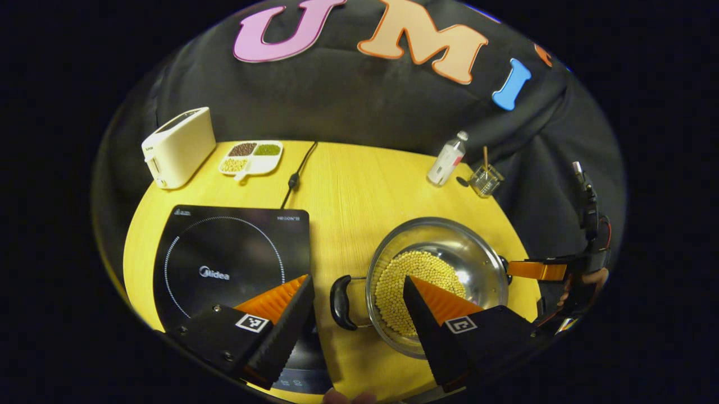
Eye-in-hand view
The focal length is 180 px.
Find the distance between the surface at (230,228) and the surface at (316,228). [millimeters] 145 mm
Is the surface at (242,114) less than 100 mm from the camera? no
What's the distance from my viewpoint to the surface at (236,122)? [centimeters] 37.9 cm
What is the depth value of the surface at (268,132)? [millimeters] 437 mm
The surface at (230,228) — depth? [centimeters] 20.9 cm
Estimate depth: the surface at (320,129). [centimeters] 46.2 cm
